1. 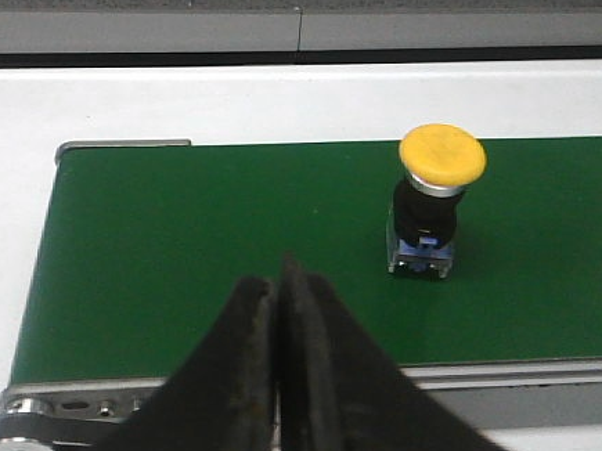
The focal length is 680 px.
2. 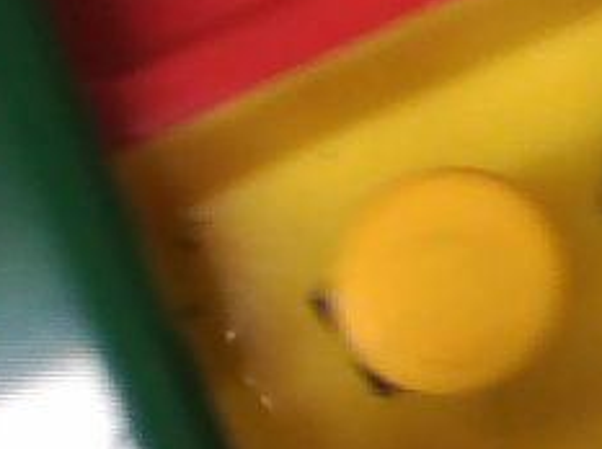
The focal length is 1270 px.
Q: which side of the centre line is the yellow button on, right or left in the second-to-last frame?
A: right
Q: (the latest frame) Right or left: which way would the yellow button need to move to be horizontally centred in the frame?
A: left
